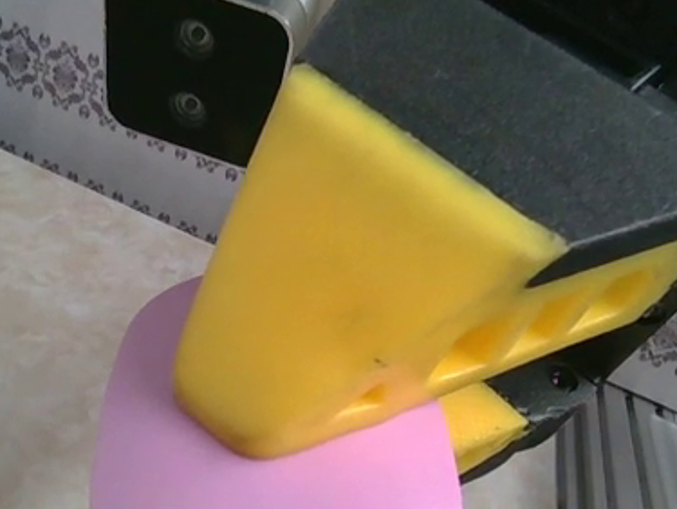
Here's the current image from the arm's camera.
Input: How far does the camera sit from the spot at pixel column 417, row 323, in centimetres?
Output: 7.0 cm
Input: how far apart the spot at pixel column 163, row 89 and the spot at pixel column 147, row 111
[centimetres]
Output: 0.8 cm
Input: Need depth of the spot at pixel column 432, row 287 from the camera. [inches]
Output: 2.7 in
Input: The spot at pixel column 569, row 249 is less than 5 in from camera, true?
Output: yes
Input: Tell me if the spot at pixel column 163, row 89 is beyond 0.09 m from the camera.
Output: yes
